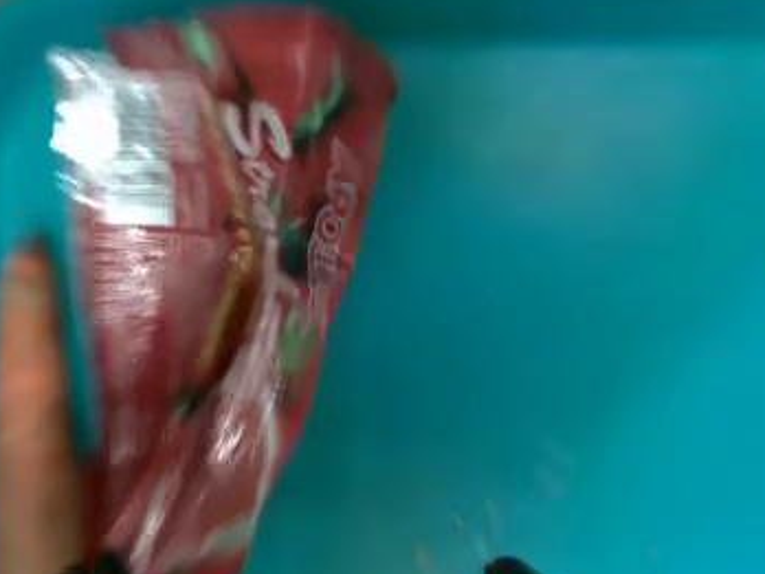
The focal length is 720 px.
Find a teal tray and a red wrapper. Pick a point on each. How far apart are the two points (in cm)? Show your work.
Teal tray: pixel (664, 388), depth ≈ 15.5 cm
Red wrapper: pixel (240, 97), depth ≈ 12.4 cm
Difference across the image ≈ 10.4 cm
Depth difference = 15.5 - 12.4 = 3.1 cm
Total distance = √(difference across the image² + depth difference²) = √(10.4² + 3.1²) = 10.9 cm
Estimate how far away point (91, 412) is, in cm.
17.3
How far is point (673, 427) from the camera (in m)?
0.16
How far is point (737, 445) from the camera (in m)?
0.15
